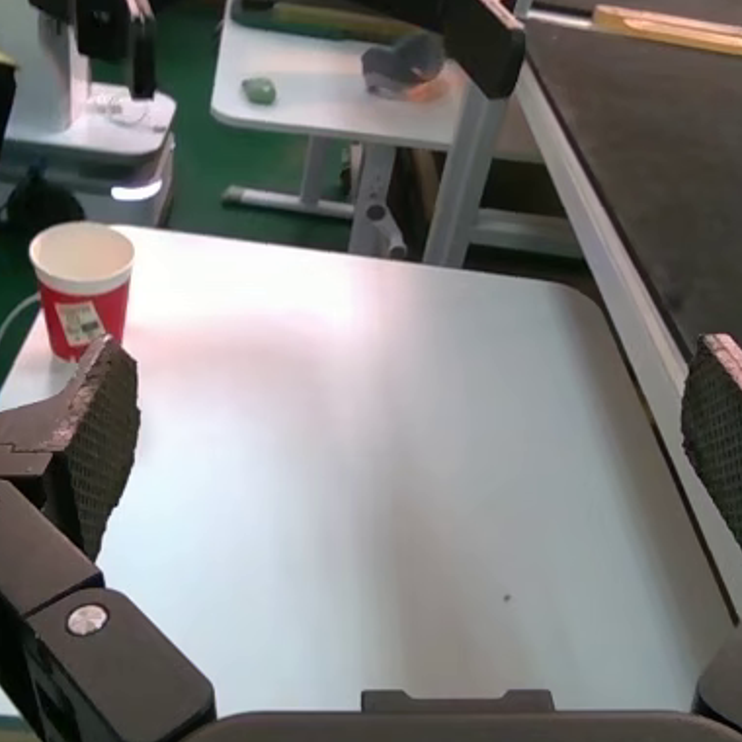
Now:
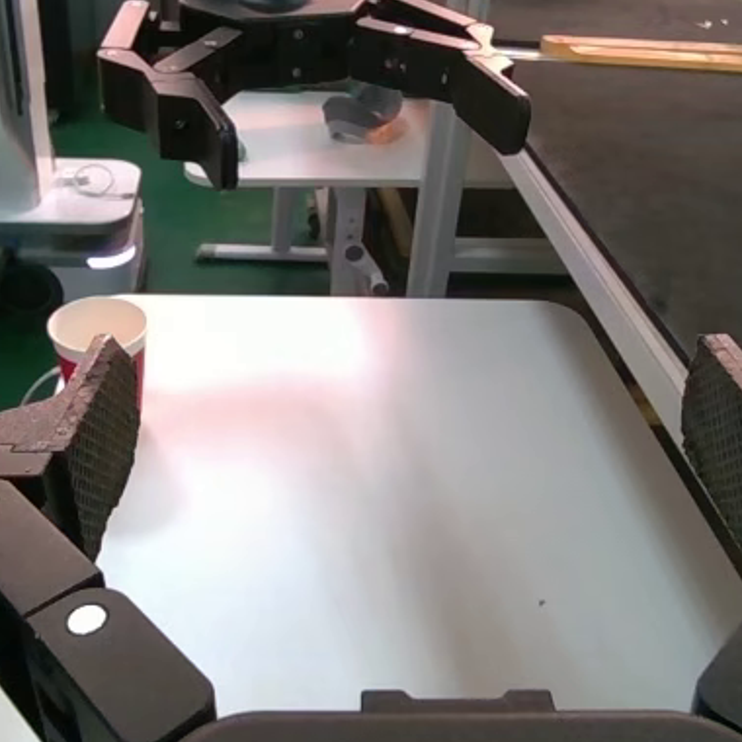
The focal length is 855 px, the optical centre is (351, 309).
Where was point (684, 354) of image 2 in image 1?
[688, 354]
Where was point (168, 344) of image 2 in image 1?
[157, 281]
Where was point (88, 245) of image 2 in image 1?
[115, 174]
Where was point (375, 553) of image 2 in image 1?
[342, 525]
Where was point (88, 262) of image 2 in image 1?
[112, 192]
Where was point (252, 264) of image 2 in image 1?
[279, 213]
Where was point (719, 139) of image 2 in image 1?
out of view
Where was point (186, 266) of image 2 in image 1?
[212, 208]
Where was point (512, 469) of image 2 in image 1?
[500, 455]
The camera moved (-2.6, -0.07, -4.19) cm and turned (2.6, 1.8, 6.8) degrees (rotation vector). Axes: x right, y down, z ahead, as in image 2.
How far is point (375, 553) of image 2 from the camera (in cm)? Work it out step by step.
Same point in image 1: (342, 525)
Lens distortion: small
With the camera's turn undone = (342, 525) rotated by (-2.6, -1.8, -6.8) degrees = (343, 568)
Shift in x = 343 − 375 = -32 px
Pixels from centre = 343 − 351 = -8 px
Depth = (focal length × move right − pixels from centre × move ahead) ÷ shift = (855 × (-2.6) − (-8) × (-4.19)) ÷ (-32) = (-2223 − 33.52) ÷ (-32) = -2256.52 ÷ (-32) = 70.5 cm
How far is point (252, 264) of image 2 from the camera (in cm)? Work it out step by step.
Same point in image 1: (279, 213)
Lens distortion: small
With the camera's turn undone = (279, 213) rotated by (-2.6, -1.8, -6.8) degrees = (244, 263)
Shift in x = 244 − 252 = -8 px, too small to triangulate
Depth ≈ 260.4 cm
